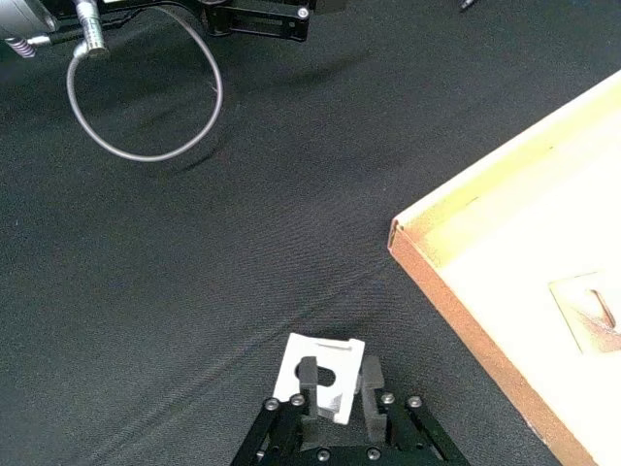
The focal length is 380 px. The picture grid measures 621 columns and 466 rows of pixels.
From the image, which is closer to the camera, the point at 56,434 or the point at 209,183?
the point at 56,434

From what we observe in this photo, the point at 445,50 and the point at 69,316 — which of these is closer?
the point at 69,316

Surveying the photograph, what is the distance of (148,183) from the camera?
0.858 ft

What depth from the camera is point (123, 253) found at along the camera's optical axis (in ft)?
0.792

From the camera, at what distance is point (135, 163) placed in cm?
26.9

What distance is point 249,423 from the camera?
196 millimetres

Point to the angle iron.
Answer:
[322,364]

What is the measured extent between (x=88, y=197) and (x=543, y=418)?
29.2 centimetres

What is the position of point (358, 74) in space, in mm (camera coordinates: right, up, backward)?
(37, 121, -290)

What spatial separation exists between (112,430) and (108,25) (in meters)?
0.231

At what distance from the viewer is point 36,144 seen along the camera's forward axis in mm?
283

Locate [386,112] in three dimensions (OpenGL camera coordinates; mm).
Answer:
(55, 87, -273)

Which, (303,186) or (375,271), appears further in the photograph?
(303,186)

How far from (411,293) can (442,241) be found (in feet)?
0.125

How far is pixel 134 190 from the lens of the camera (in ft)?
0.853

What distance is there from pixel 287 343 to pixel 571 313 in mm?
155

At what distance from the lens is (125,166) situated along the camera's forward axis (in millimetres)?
269

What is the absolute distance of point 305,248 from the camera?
9.22 inches
